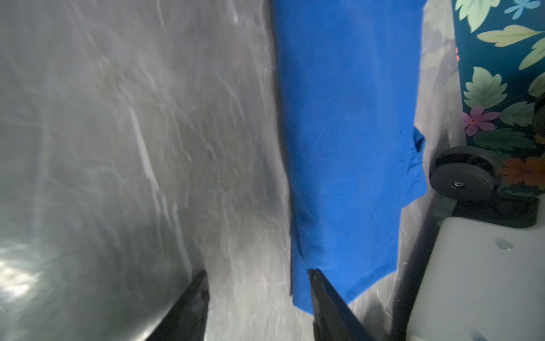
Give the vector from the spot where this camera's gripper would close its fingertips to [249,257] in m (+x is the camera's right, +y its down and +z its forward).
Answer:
(-0.007, -0.004, 0.018)

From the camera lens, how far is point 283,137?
0.121 meters

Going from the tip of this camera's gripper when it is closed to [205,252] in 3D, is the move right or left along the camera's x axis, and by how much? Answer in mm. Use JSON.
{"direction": "left", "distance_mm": 28}

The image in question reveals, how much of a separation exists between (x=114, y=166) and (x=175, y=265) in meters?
0.049

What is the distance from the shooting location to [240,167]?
0.106m

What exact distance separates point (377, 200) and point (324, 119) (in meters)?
0.084

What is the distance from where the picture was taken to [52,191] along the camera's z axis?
6.7 cm

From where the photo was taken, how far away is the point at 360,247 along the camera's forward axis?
13.7 centimetres

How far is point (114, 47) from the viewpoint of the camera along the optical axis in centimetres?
7.4

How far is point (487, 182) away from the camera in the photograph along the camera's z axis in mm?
223

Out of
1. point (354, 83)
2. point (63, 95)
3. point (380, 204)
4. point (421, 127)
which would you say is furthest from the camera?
point (421, 127)

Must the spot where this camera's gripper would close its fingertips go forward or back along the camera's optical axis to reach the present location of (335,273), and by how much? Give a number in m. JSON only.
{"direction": "forward", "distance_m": 0.029}

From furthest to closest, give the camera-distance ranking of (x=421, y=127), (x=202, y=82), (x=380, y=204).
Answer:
(x=421, y=127), (x=380, y=204), (x=202, y=82)

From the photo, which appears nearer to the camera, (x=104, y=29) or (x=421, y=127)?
(x=104, y=29)

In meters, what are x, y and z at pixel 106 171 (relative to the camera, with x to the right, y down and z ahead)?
(-0.061, 0.000, 0.075)

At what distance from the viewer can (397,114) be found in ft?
0.532

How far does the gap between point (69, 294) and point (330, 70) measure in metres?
0.148

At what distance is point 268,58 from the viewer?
0.368 feet

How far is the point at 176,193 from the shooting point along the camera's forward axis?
8.9 centimetres

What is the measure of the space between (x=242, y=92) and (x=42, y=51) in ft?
0.246

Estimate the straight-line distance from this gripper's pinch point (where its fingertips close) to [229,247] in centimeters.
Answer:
2.4

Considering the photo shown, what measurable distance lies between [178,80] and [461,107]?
1.552 feet

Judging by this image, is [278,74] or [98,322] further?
[278,74]

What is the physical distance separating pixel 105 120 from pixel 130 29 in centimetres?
3.6

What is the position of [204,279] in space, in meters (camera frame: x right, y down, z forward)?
(-0.027, 0.047, 0.088)

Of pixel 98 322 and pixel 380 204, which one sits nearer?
pixel 98 322

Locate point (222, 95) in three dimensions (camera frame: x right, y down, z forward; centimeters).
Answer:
(-2.1, -3.7, 9.8)
